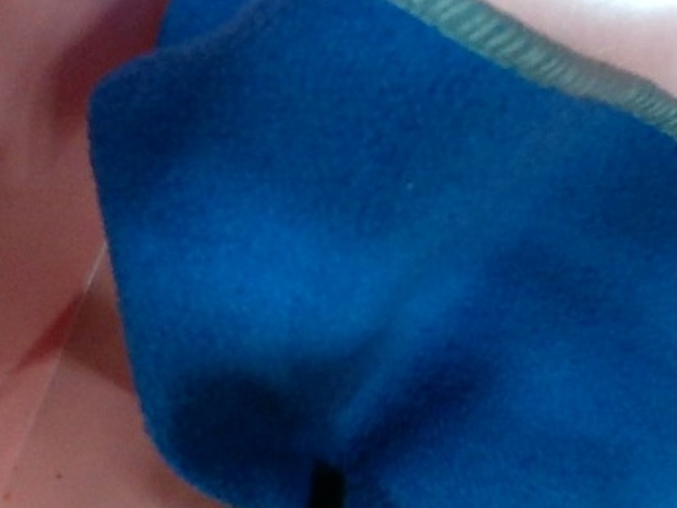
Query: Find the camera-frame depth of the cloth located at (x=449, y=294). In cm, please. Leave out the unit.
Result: 14.7
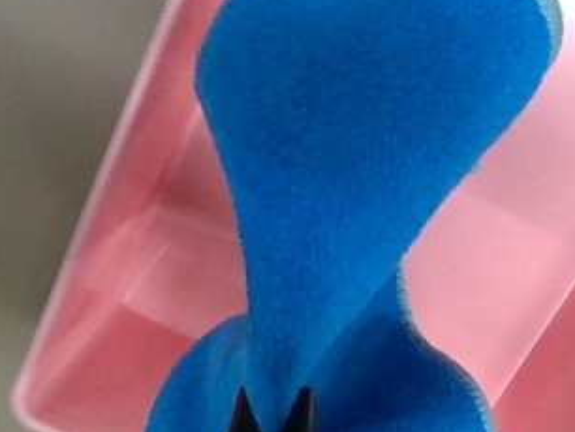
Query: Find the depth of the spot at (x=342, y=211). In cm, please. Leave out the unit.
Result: 14.6
